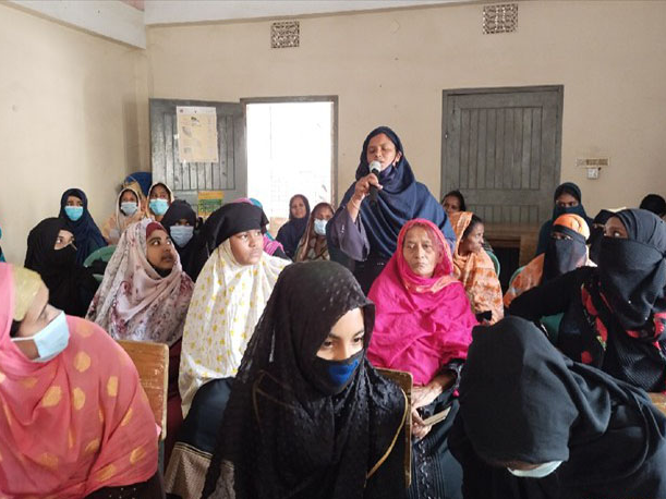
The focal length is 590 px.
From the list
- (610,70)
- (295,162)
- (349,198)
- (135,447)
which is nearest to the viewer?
(135,447)

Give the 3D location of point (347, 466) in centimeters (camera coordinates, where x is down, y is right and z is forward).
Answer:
(54, 3, 145)

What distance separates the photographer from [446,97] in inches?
250

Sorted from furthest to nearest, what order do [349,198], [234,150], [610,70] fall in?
[234,150]
[610,70]
[349,198]

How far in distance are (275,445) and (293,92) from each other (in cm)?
578

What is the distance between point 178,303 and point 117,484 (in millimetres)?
1189

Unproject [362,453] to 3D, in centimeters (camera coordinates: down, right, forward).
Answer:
(51, 7, 147)

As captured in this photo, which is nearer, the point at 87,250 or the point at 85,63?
the point at 87,250

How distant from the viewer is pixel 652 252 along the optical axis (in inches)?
75.7

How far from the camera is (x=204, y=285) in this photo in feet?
7.69

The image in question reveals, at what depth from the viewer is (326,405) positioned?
1465 mm

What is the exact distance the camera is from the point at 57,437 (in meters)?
1.48

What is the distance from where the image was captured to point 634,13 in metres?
5.77

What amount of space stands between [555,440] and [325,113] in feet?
25.1

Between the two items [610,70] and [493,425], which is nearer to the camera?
[493,425]

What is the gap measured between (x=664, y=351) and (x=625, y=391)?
2.01 ft

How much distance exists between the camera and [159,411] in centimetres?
178

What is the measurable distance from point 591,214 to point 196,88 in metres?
4.68

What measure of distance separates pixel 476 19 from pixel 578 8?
982mm

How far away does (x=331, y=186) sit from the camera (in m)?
6.87

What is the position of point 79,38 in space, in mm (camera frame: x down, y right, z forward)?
(-2246, -2705, 6229)

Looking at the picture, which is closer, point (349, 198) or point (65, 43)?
point (349, 198)

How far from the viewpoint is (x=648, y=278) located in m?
1.88
